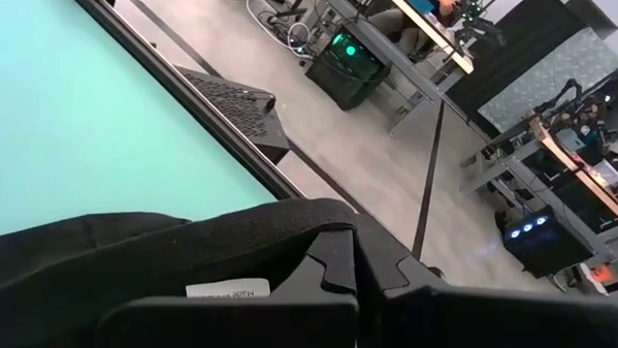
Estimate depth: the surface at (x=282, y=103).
~246.3 centimetres

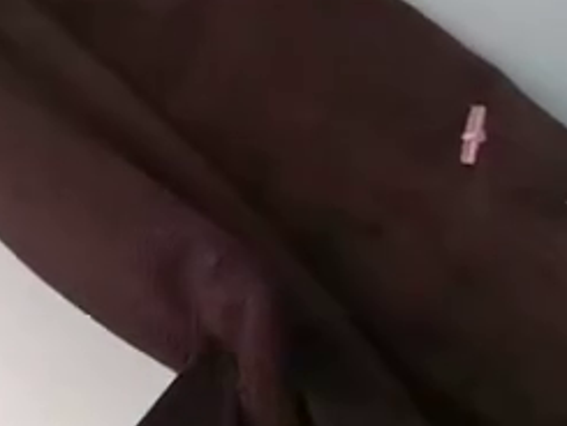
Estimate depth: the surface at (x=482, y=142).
~14.1 centimetres

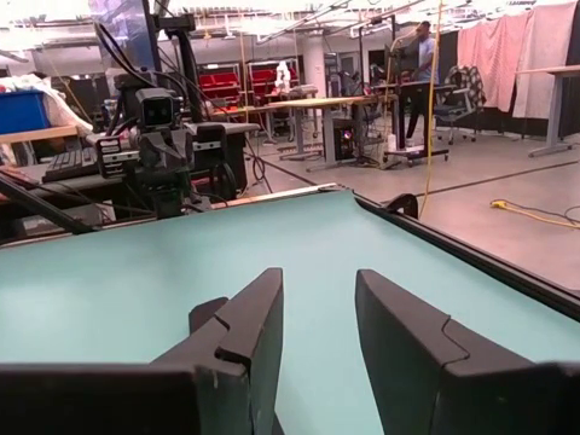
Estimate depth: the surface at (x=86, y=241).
~72.6 centimetres

